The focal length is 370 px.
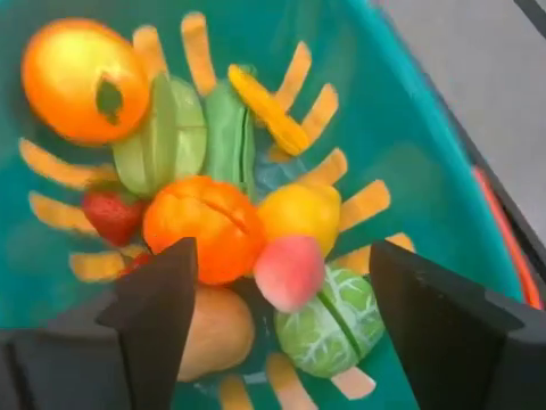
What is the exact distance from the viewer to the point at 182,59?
206 millimetres

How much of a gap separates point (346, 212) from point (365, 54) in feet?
0.294

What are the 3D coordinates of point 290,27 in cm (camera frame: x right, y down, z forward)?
(0.9, -8.9, 18.6)

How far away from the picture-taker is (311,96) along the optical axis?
0.672 feet

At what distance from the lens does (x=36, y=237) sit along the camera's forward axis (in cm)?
14.0

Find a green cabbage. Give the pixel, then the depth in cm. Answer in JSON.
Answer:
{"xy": [331, 328], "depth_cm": 17.3}

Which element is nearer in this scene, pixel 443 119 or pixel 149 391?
pixel 149 391

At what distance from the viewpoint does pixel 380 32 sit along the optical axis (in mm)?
155

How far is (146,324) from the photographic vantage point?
0.068 metres

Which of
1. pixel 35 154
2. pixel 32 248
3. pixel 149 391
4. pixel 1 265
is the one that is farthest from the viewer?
pixel 35 154

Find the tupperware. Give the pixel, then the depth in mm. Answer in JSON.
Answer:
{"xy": [419, 148], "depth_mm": 157}

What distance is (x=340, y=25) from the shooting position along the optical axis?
0.166m

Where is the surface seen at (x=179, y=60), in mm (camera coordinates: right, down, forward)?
(-53, -82, 205)

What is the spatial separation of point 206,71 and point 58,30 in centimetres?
8.8

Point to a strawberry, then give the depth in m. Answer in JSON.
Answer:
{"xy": [113, 214], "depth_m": 0.183}

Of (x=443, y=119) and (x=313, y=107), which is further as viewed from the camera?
(x=313, y=107)

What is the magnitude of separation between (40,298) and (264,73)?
16.1 cm

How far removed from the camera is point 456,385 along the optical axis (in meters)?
0.073

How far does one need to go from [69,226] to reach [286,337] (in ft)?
0.383

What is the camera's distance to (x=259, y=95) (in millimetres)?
203
